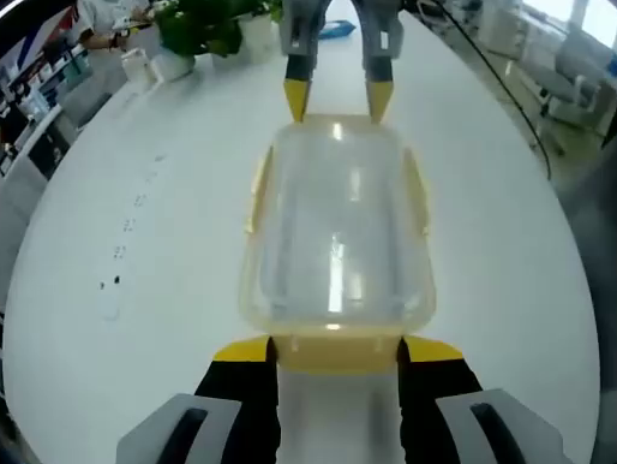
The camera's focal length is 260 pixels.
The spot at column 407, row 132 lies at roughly 31 centimeters from the camera.
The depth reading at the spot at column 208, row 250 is 26 centimeters.
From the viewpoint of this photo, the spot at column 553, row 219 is 21 centimeters away.
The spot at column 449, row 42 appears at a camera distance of 215 centimeters.
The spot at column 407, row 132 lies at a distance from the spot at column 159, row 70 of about 69 centimeters.
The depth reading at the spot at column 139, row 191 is 33 centimeters.
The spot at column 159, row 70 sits 52 centimeters from the camera.
